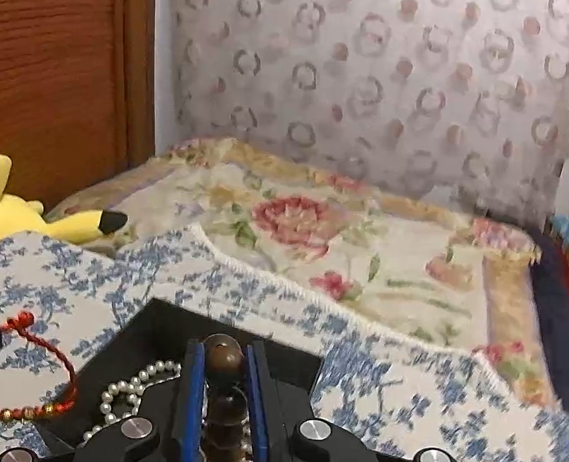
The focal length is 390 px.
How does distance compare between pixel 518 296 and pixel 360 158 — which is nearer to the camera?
pixel 518 296

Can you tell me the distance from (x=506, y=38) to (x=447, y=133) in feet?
1.97

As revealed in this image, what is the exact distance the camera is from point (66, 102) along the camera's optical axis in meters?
0.95

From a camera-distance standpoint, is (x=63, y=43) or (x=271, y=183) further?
(x=271, y=183)

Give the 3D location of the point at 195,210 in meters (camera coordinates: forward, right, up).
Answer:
(1.037, -0.241, 0.058)

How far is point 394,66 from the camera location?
175.5 cm

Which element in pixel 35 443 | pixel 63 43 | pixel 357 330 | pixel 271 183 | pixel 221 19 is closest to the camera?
pixel 35 443

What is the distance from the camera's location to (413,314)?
2.634 ft

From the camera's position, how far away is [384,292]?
86.3 cm

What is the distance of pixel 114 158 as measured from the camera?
1.24m

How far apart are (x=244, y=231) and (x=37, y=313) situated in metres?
0.71

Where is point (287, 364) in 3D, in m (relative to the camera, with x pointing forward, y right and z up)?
(0.241, 0.003, -0.086)

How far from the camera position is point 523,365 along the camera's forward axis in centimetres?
67.9

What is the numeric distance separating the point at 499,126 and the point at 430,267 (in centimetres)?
117.0

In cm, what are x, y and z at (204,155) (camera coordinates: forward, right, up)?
(130.6, -27.0, 26.3)

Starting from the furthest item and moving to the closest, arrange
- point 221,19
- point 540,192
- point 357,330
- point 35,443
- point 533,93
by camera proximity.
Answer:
1. point 221,19
2. point 540,192
3. point 533,93
4. point 357,330
5. point 35,443

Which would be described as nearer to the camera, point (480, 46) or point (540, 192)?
point (480, 46)

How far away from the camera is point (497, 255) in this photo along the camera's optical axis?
3.489 ft

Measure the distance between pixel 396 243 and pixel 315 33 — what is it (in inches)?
49.82

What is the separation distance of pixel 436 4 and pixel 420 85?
430 mm

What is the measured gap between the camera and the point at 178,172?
119.8 cm

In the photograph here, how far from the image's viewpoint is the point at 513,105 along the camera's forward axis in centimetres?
161.1

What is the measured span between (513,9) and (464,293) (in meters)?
1.48
